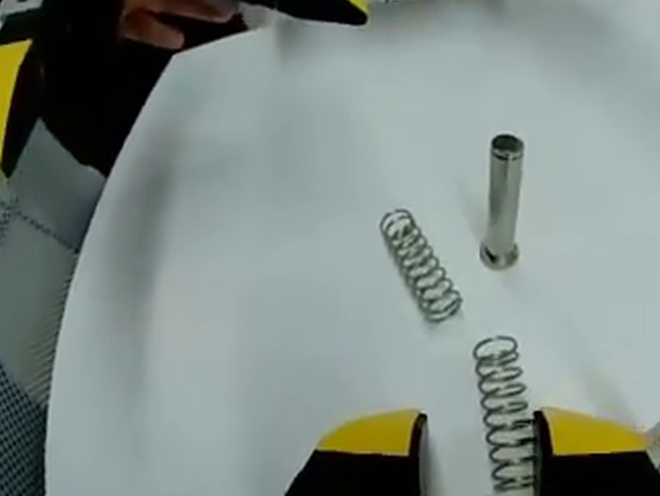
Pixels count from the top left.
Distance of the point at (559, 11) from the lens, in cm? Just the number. 38.2
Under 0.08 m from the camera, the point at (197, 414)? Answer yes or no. no
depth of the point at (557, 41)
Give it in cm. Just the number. 31.6
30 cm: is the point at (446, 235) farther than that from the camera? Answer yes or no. no
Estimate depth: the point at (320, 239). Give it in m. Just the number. 0.199
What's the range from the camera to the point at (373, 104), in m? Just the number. 0.279
